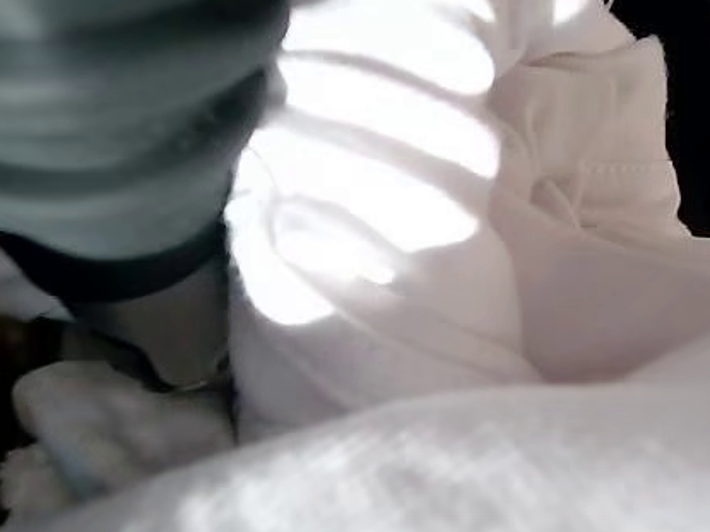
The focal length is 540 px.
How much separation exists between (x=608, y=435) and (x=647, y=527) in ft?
0.04

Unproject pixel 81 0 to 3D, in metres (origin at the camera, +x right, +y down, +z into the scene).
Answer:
(-0.031, -0.030, 0.063)

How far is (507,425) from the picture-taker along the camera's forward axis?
0.09m

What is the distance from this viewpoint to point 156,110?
0.249ft

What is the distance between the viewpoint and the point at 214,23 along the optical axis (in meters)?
0.07

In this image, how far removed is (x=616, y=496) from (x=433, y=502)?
0.03 m

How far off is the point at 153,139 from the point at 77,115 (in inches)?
0.40

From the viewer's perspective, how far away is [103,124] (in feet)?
0.24

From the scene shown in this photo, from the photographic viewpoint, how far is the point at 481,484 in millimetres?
79

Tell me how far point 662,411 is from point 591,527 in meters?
0.02

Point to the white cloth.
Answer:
(544, 344)

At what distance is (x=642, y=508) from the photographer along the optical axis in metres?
0.07

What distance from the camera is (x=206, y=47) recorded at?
0.07 metres

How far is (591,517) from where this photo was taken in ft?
0.24

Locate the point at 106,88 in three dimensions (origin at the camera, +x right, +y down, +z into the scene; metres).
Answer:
(-0.031, -0.022, 0.070)
